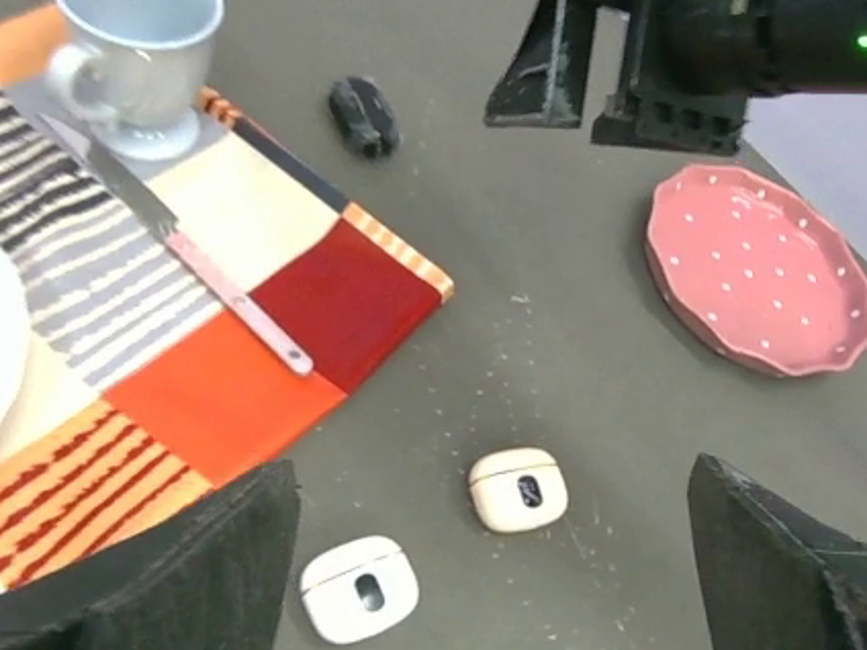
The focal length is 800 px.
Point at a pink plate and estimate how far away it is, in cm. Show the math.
Pixel: (757, 274)
Endpoints: (659, 186), (854, 361)
Span in pixels = √((854 − 659)² + (361 − 186)²) = 262 px
Actual span ≈ 19.5 cm
Depth = focal length × actual span ÷ span in pixels = 800 × 19.5 ÷ 262 = 59.5 cm
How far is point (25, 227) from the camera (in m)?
0.433
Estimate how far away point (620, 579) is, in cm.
45.2
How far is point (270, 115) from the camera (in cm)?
54.6
